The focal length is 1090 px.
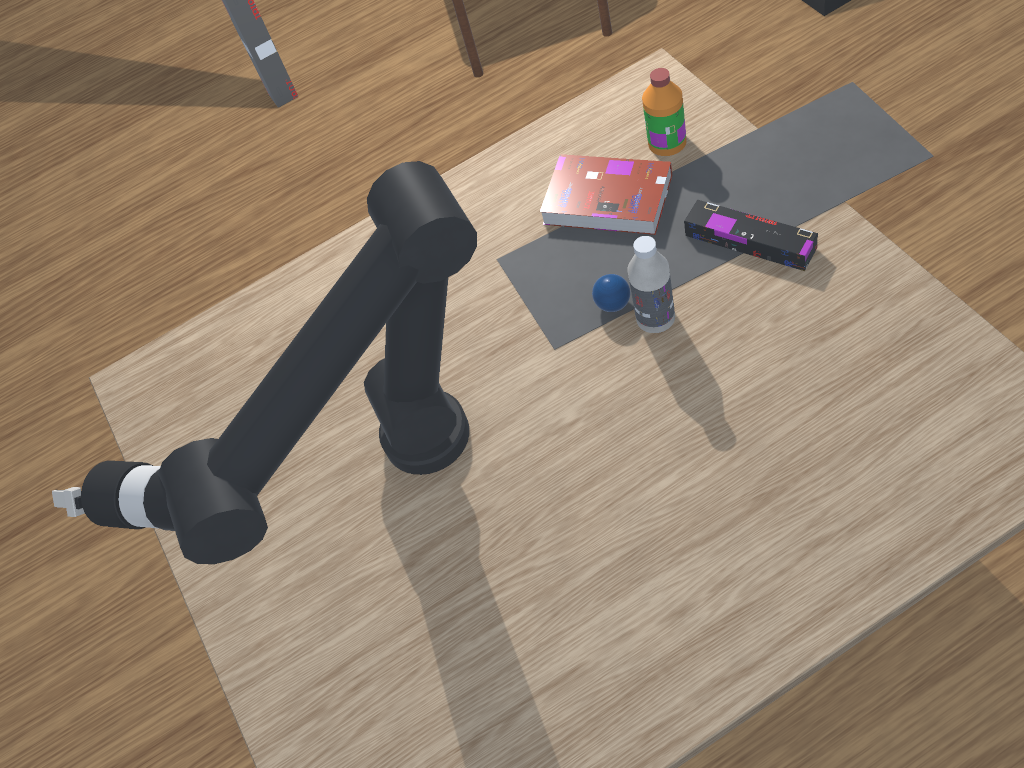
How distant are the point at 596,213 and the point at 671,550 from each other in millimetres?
575

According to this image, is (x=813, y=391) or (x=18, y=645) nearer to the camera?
(x=813, y=391)

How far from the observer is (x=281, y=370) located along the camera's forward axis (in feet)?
4.02

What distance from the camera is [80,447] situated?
2.63 meters

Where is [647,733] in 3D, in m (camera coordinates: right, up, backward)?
(0.160, -0.413, -1.293)

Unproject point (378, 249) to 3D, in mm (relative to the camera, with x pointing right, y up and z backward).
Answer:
(-151, 152, -1236)

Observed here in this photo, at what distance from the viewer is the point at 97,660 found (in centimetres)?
230.0

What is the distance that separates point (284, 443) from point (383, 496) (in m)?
0.34

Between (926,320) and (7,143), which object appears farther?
(7,143)

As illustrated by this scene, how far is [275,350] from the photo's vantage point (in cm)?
173.7

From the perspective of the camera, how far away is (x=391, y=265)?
1232mm

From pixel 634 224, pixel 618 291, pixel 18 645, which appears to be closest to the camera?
pixel 618 291

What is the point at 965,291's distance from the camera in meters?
2.38

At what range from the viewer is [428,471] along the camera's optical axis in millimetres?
1542

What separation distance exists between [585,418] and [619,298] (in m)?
0.19

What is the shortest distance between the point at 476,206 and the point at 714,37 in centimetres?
146.0

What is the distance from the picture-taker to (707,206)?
167.4cm
